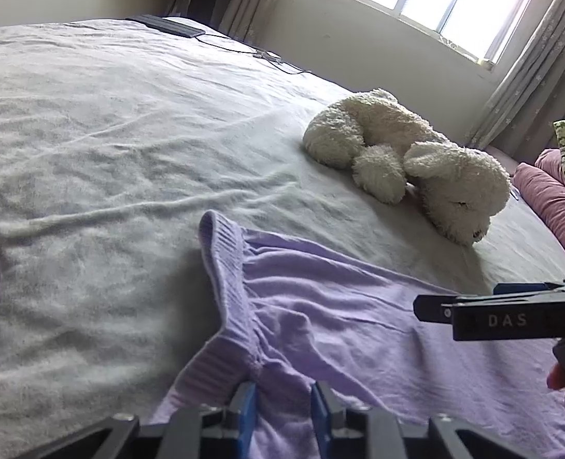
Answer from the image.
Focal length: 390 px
nearer to lens (the surface at (443, 138) / the surface at (145, 126)):
surface at (145, 126)
viewer distance to the surface at (428, 23) (inches):
86.0
the surface at (30, 292)-the surface at (403, 85) closer to camera:
surface at (30, 292)
range the surface at (428, 23) to the surface at (30, 292) (inches):
106.4
